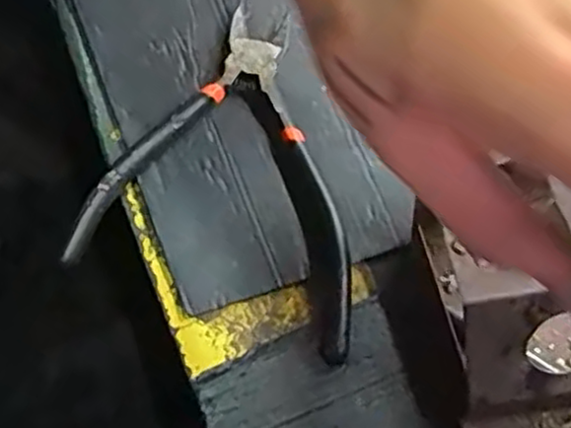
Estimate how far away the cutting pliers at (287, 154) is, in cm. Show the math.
Edges: (242, 3), (337, 366)
Physical span across the line of sight ≈ 16.8 cm
Apparent span = √((337 − 242)² + (366 − 3)²) = 375 px
Focal length ≈ 710 px
Depth = focal length × physical span ÷ apparent span = 710 × 16.8 ÷ 375 = 31.8 cm
